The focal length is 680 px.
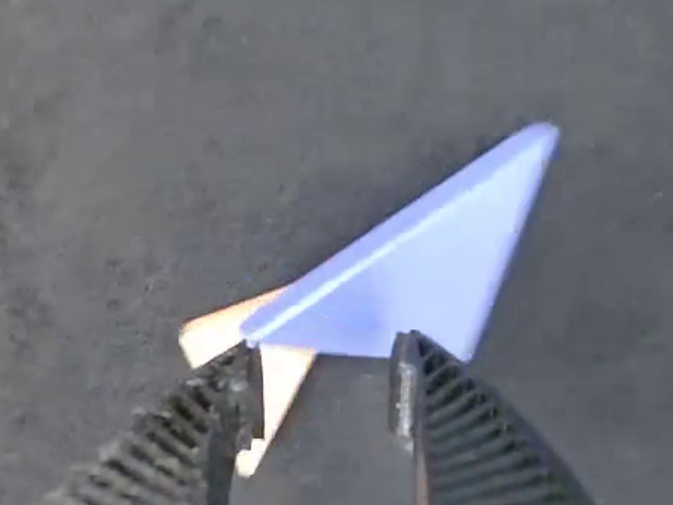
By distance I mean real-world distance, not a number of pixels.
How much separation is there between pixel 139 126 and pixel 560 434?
11.3cm

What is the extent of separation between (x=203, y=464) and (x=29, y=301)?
0.06 m

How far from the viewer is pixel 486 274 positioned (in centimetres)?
13.8

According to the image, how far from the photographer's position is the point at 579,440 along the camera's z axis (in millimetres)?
158

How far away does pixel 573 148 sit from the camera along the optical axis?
0.449 ft

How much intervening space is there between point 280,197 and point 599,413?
0.09 m

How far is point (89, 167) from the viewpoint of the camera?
13.0cm

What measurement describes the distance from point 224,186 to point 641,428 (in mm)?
108

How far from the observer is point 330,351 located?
0.14 m

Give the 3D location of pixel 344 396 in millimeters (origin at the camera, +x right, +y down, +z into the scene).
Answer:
(2, 32, 149)

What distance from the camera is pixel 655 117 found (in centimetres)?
13.6

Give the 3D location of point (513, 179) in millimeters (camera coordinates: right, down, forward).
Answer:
(33, -14, 132)

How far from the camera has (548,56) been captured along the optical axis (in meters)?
0.13

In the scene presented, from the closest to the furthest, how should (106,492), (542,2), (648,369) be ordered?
(106,492)
(542,2)
(648,369)

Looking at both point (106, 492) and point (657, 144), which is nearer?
point (106, 492)

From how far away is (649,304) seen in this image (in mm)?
149

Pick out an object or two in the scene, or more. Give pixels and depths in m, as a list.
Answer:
- violet triangle [422,274]: 0.136 m

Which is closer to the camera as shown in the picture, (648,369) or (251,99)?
(251,99)
